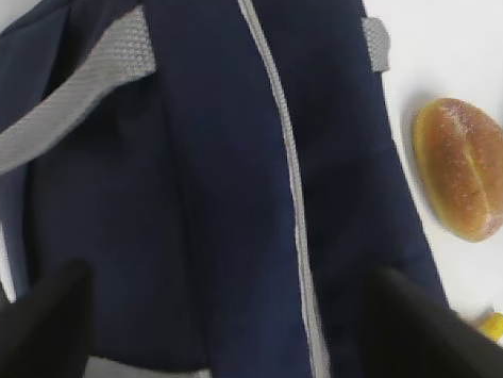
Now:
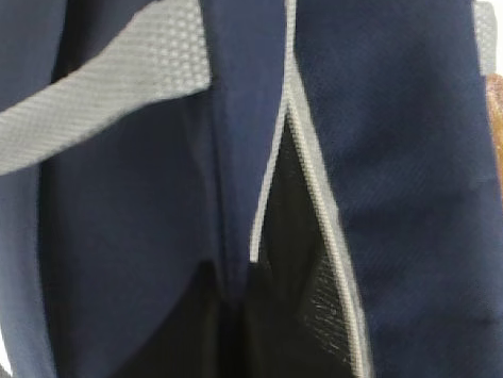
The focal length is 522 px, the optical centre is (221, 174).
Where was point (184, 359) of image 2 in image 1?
on the gripper
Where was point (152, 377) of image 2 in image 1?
on the gripper
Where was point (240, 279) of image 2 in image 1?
on the gripper
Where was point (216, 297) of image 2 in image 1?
on the gripper
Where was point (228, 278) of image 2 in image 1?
on the gripper
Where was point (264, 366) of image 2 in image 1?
on the gripper
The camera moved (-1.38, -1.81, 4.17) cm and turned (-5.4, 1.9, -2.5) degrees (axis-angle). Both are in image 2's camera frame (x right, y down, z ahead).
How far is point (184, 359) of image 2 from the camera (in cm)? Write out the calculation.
In image 1: it moves with the camera, so can't triangulate
Depth by eye ≈ 7.7 cm
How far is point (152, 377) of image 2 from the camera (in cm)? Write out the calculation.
In image 1: it moves with the camera, so can't triangulate
Depth by eye ≈ 7.1 cm
